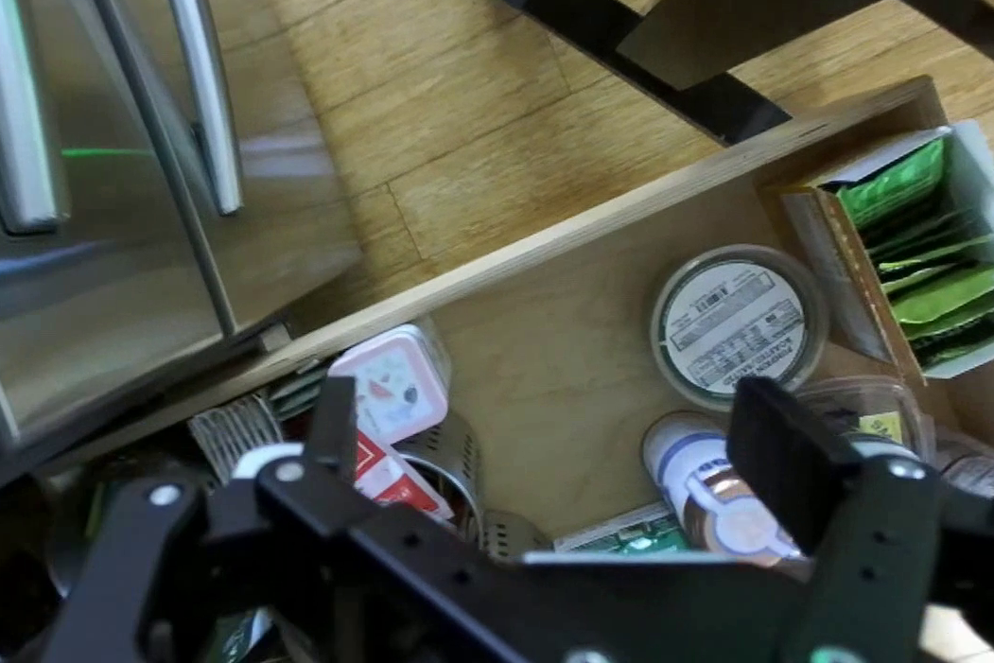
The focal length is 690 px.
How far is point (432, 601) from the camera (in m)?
0.08
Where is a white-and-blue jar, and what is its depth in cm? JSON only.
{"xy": [721, 488], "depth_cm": 43.8}
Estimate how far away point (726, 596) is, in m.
0.09
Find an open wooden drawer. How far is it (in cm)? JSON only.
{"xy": [555, 241], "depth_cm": 47.0}
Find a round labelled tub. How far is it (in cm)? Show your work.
Location: (735, 328)
Endpoints: (652, 352), (820, 295)
Apparent size = √((820 - 652)² + (352 - 295)²) = 177 px
Actual size ≈ 11.7 cm
Depth = focal length × actual size / apparent size = 690 × 11.7 / 177 = 45.6 cm
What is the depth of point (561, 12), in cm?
93.7
